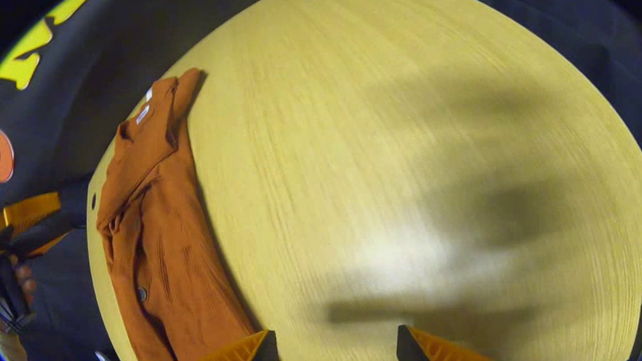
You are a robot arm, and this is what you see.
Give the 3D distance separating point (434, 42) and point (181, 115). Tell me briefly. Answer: About 35.6 cm.
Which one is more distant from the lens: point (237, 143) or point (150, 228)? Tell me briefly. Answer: Point (150, 228) is the farther one.
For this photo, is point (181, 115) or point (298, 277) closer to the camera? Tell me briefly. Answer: The closer one is point (298, 277).
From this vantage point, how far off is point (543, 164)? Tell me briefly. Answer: Its depth is about 13.1 cm.
